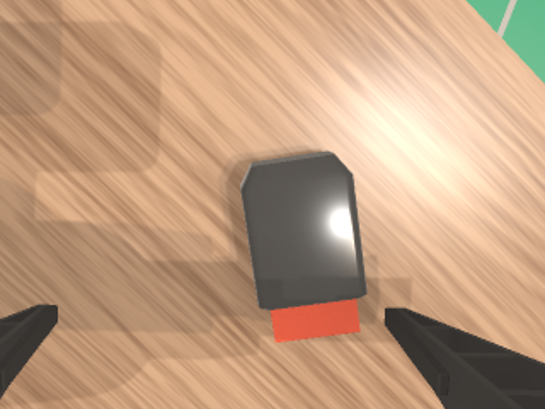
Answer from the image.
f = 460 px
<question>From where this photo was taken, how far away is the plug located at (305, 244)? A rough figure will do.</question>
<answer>12 centimetres</answer>
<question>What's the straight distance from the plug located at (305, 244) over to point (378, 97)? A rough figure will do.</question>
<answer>5 centimetres</answer>
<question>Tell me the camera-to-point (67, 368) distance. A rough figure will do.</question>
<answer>14 centimetres</answer>
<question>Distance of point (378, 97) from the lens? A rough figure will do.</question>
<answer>13 centimetres</answer>
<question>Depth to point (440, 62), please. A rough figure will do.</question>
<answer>13 centimetres</answer>
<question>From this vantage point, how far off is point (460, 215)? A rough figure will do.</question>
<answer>14 centimetres</answer>
